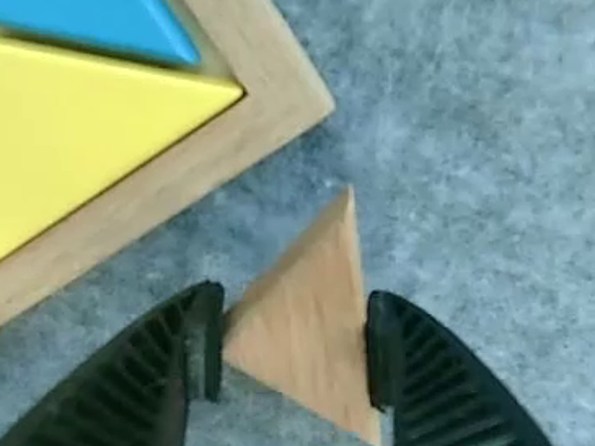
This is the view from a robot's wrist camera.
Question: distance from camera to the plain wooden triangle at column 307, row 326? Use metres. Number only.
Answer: 0.11

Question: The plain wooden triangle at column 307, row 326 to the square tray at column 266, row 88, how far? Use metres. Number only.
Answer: 0.04

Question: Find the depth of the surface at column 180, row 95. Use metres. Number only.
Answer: 0.11

